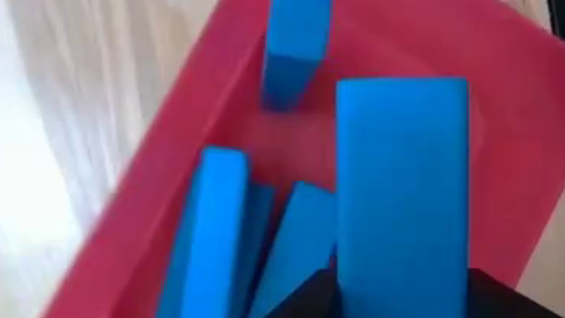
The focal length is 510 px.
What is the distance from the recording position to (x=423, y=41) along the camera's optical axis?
20.5 cm

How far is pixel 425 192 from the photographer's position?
90 millimetres

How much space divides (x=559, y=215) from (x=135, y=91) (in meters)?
0.201

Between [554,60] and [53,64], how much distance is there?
187 millimetres

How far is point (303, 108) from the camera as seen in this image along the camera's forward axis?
8.68 inches

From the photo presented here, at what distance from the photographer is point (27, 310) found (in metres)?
0.206

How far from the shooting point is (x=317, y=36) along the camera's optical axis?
128 mm

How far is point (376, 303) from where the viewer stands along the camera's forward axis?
0.090 m

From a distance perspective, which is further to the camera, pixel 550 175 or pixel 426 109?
pixel 550 175

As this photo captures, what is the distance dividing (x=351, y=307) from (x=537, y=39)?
0.127 metres

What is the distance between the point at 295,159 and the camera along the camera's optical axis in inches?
8.62

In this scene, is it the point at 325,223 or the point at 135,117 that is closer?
the point at 325,223

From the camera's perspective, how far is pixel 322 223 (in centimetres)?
18.1

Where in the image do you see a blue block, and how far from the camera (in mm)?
(400, 215), 91 mm

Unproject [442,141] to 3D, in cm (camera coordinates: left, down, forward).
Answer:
(-2.9, -0.3, 9.0)

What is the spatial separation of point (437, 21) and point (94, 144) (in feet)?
0.465

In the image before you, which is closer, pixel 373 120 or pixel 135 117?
pixel 373 120

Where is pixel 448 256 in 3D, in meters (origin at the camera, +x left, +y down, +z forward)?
(-0.030, 0.018, 0.089)
